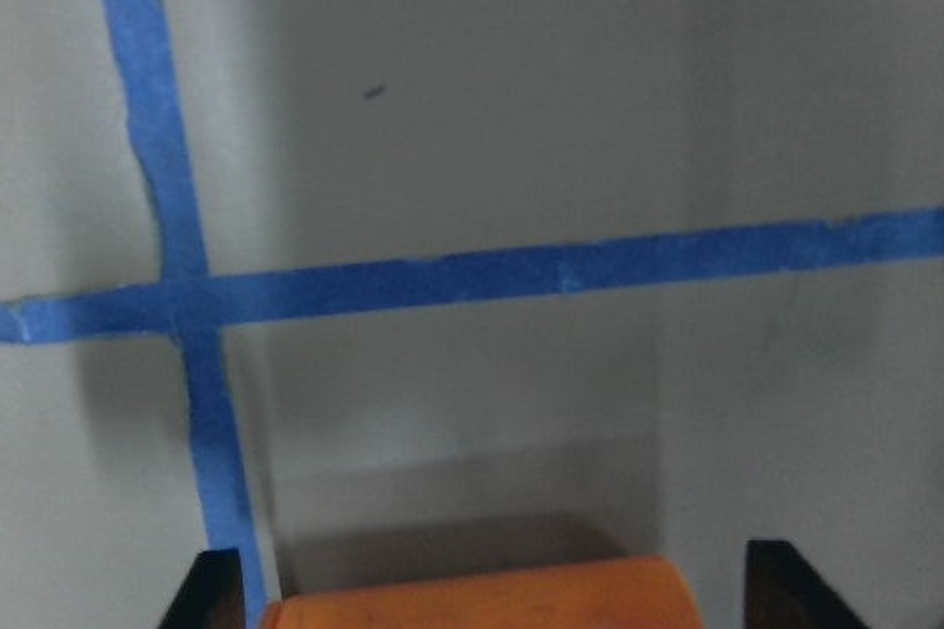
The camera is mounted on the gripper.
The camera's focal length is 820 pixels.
Seen from the wrist camera, the orange cylinder at pixel (604, 624) sits off the gripper axis vertically, at 0.5 cm down.
The arm's lateral step to align the jaws with the orange cylinder at pixel (604, 624) is 2.0 cm right.
